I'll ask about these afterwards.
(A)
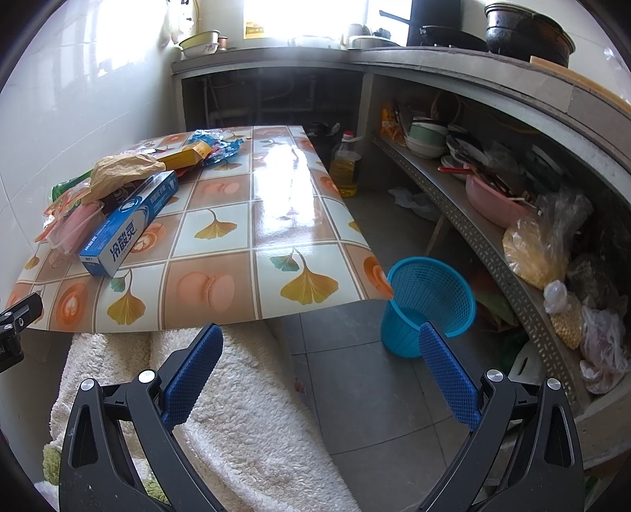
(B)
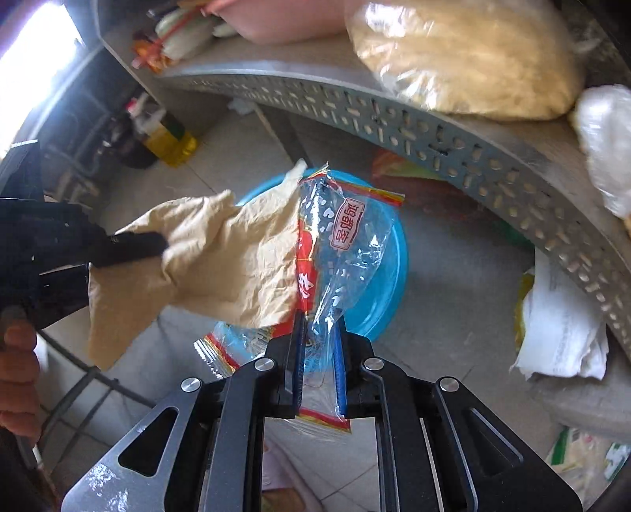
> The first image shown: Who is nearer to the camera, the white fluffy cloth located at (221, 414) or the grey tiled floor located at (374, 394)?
white fluffy cloth
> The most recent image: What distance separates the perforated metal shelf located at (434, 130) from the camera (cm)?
12.2
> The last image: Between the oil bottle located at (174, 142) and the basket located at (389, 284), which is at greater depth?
oil bottle
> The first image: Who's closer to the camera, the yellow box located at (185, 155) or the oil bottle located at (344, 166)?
yellow box
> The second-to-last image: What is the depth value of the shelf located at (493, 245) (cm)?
46.6
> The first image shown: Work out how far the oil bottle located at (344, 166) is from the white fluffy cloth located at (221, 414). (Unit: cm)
116.1
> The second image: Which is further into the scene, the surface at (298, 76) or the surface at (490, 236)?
surface at (490, 236)
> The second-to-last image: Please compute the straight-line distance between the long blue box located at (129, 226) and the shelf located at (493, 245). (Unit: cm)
67.8
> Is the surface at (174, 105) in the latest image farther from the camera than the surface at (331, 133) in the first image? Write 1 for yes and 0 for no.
0
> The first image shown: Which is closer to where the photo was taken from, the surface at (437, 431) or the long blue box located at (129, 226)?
long blue box located at (129, 226)
